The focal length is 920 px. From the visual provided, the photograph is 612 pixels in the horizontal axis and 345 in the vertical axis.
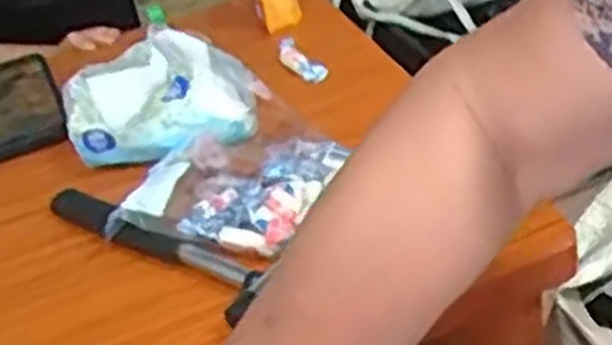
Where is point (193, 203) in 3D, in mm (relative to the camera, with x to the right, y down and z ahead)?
(-70, 20, 590)

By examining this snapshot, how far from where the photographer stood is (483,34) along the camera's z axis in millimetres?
376

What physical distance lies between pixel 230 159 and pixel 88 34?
1.066ft

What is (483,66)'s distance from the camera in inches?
14.45

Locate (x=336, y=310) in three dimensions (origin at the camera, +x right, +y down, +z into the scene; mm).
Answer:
(11, 49, 327)

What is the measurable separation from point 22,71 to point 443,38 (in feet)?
3.350

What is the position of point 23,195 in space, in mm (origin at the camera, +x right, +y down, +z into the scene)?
(-204, 18, 699)

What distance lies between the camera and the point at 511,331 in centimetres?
57.0

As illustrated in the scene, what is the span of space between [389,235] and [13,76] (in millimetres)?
576

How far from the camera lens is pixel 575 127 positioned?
344 millimetres

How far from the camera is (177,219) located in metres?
0.582

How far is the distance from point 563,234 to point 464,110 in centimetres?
19.5

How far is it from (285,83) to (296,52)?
27 millimetres

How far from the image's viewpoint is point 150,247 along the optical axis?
0.588m

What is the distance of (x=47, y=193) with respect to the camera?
688mm

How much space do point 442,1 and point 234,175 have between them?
1.137 metres

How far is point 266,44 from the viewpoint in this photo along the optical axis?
84.3 centimetres

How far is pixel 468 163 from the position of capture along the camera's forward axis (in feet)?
1.170
